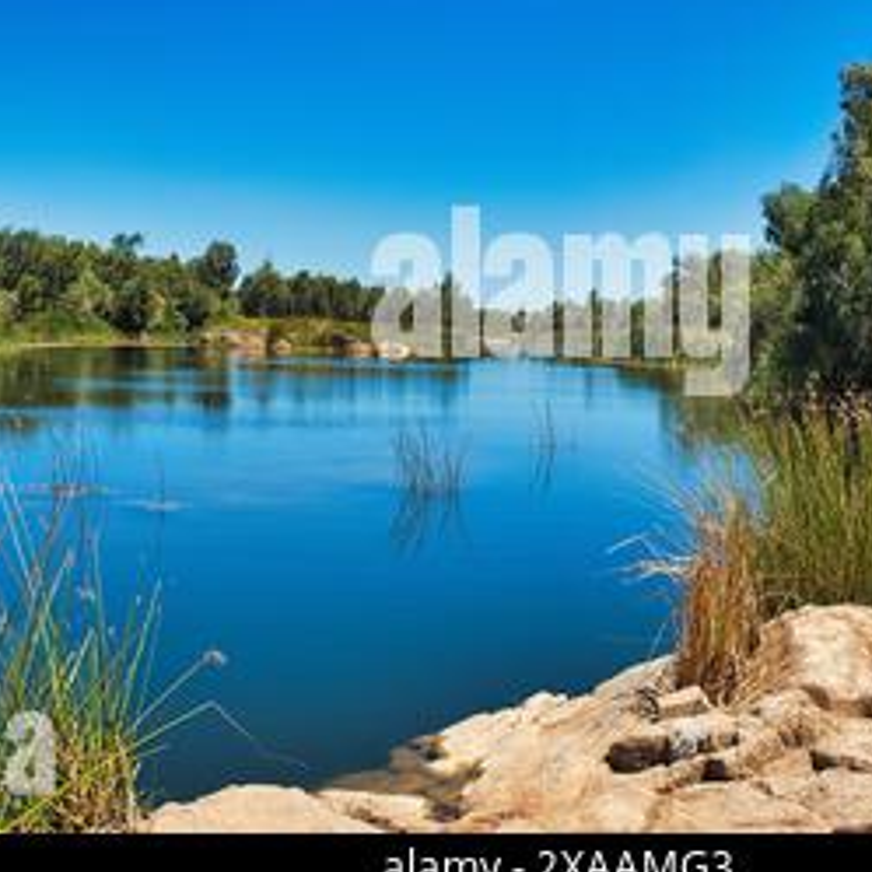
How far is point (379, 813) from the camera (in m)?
3.561
